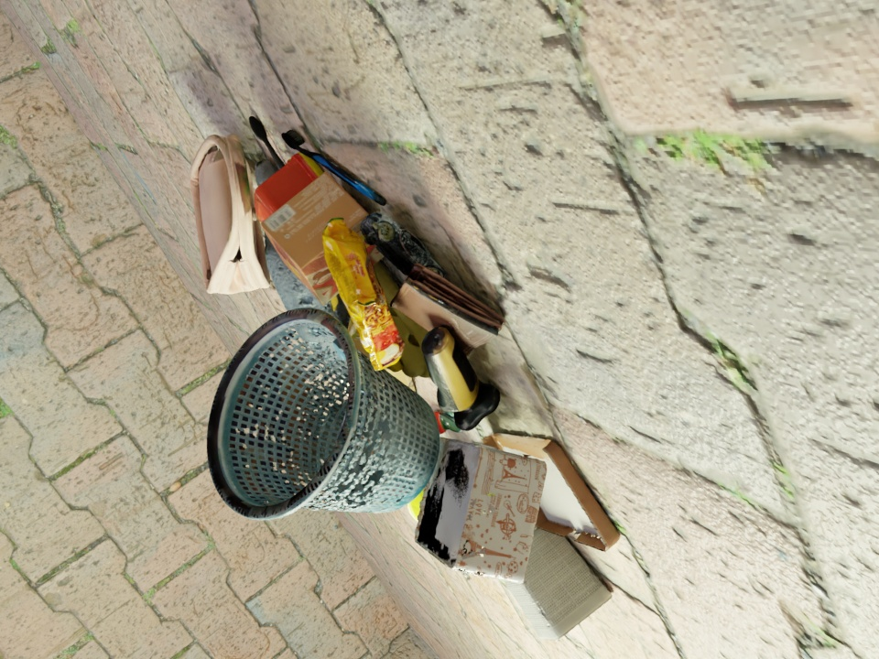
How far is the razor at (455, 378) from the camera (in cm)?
85.9
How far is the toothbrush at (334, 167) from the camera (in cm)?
89.9
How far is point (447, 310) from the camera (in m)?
0.801
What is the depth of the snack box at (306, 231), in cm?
91.4
